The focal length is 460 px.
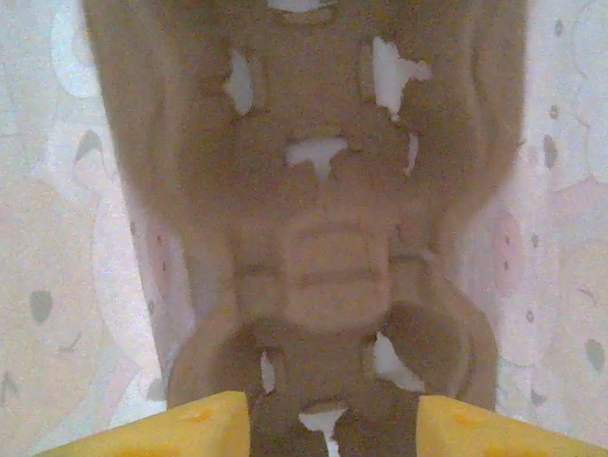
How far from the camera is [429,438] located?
0.081 meters

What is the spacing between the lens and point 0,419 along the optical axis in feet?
0.388

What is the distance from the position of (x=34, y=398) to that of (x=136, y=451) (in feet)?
0.202

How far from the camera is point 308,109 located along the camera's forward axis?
3.53 inches

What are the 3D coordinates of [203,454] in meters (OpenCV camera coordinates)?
(-0.015, 0.033, 0.067)

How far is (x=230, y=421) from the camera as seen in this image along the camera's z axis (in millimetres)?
79

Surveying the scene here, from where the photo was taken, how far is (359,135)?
0.296 feet

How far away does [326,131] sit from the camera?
90mm

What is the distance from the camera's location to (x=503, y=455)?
0.068m

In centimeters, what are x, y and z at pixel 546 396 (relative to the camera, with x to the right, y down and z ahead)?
(10.5, 7.3, 19.0)

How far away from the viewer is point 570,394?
190 mm

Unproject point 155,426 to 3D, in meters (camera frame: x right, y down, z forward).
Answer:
(-0.024, 0.033, 0.076)

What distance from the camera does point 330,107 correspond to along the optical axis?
9.0 centimetres
